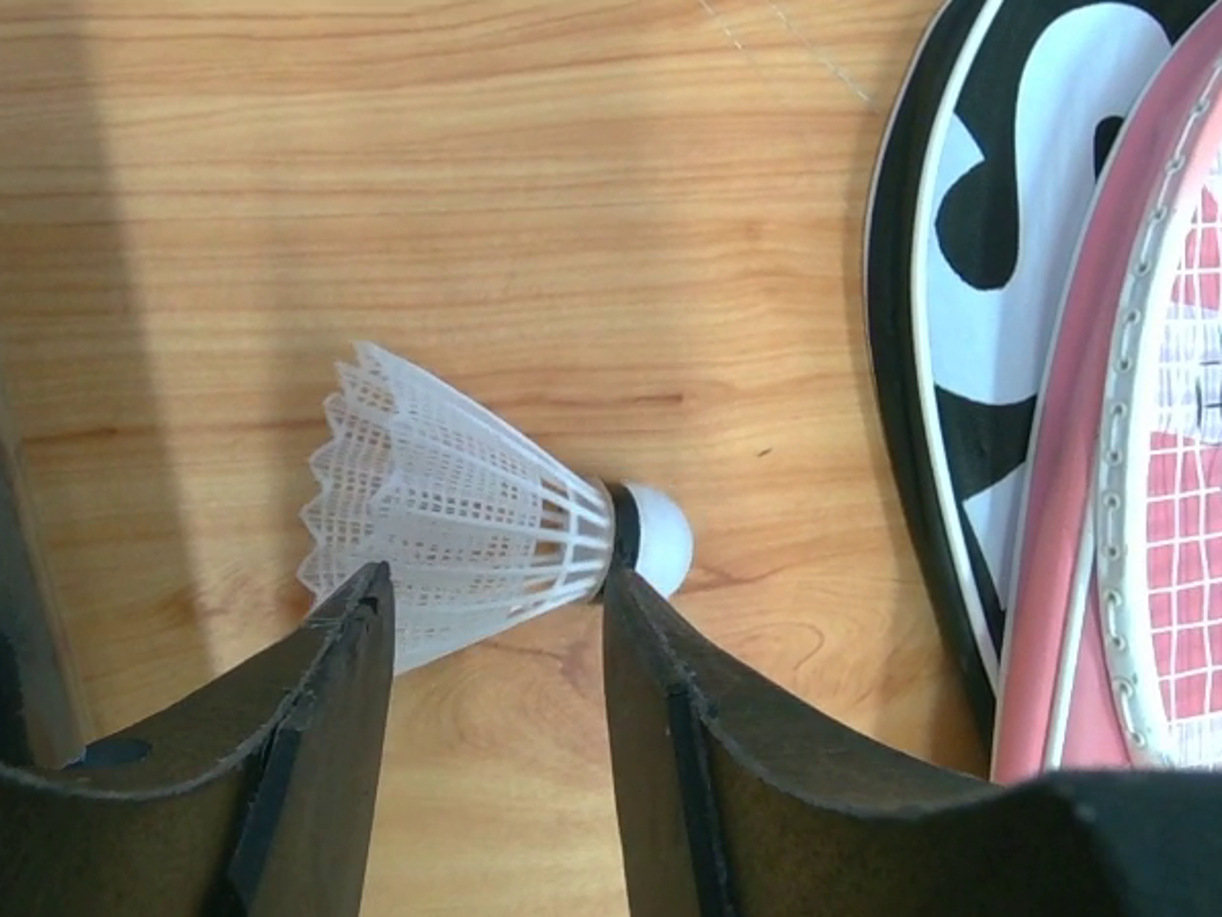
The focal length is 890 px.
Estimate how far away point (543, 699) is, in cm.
19.9
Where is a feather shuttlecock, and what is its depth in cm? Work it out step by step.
Location: (498, 533)
Opposite edges: (409, 670), (527, 441)
Size in pixels = sqrt((527 - 409)^2 + (670 - 441)^2) = 258 px
Physical size ≈ 5.5 cm
Depth = focal length * physical size / size in pixels = 890 * 5.5 / 258 = 19.0 cm
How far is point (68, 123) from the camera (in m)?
0.182
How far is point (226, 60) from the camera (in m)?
0.187
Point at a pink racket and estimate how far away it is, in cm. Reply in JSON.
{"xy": [1186, 613], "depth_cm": 18.2}
